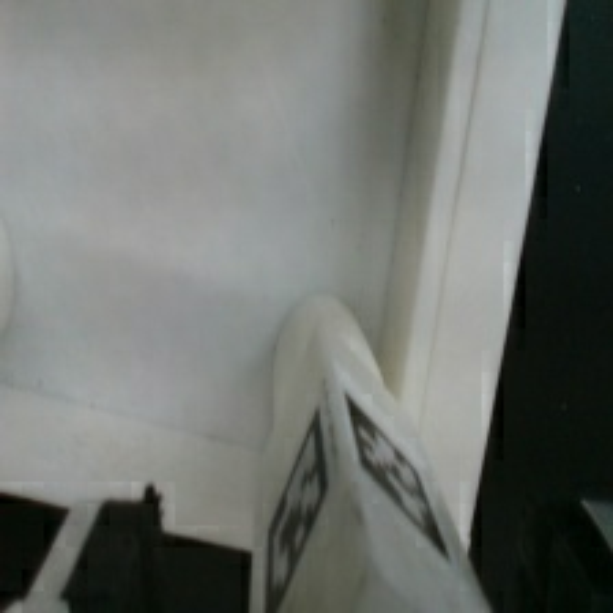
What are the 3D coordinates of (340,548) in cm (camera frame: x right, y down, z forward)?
(0.4, 2.1, 6.5)

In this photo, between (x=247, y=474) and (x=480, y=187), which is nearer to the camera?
(x=480, y=187)

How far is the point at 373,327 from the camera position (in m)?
0.15

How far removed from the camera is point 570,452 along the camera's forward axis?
0.17 m

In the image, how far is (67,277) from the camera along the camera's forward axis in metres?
0.14

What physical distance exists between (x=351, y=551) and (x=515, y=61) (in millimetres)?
94

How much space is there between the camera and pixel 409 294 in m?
0.13

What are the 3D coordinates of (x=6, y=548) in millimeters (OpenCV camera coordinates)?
(-109, 50, 154)

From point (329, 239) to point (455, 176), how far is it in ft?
0.14

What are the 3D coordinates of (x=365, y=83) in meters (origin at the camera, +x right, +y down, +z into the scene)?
(0.018, -0.040, 0.141)

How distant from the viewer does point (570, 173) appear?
15.3 centimetres

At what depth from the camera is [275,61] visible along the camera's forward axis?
0.14 metres

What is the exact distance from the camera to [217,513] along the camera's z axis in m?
0.13

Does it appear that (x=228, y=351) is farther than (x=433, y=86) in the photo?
Yes

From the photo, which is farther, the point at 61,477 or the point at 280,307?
the point at 280,307

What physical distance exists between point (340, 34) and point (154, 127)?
61mm

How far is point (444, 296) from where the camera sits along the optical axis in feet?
0.41

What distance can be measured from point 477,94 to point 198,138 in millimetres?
84

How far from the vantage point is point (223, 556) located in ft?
0.53

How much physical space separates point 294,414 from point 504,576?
0.11m

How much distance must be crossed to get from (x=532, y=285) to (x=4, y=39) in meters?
0.18
